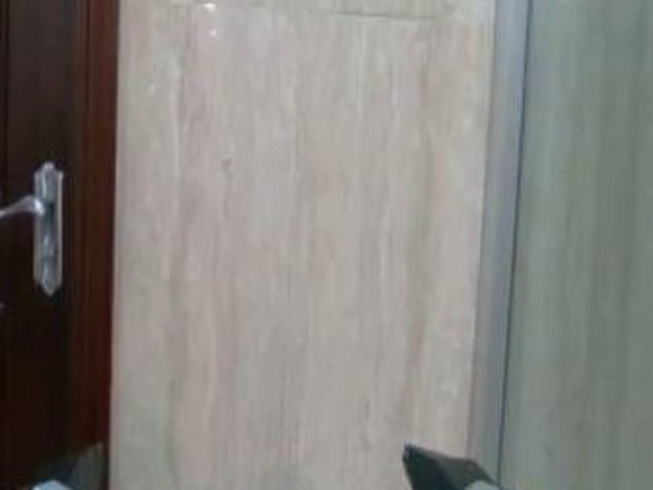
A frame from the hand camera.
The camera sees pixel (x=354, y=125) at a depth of 88.6 centimetres.
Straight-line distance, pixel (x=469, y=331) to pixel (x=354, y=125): 27.4 centimetres.
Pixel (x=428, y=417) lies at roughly 92.9 centimetres from the camera.
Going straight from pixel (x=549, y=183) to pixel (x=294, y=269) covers 34.3 centimetres.
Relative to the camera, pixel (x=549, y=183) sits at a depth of 88.2 centimetres.
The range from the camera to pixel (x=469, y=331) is 93.4 centimetres.
